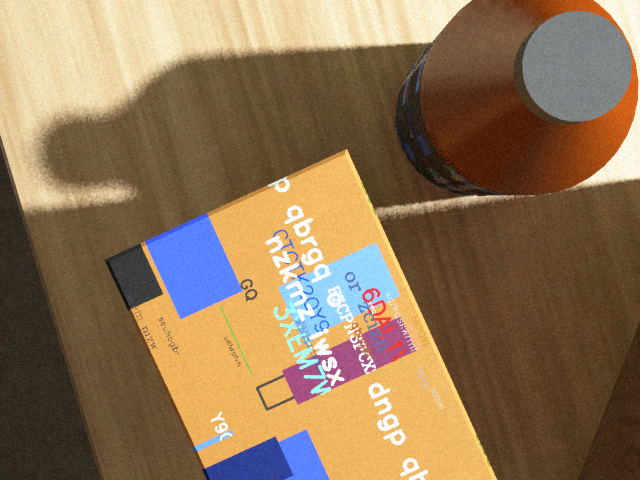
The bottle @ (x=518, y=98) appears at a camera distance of 33.2 cm.
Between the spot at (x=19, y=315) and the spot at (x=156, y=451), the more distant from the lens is the spot at (x=19, y=315).
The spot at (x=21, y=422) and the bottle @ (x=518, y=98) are 78.7 cm apart.
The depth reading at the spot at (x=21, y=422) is 101.8 cm.
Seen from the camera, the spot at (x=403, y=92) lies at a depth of 46.6 cm.
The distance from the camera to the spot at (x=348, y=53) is 51.1 cm.
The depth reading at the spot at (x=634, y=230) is 51.6 cm.
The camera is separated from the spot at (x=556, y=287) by 51.6 cm.
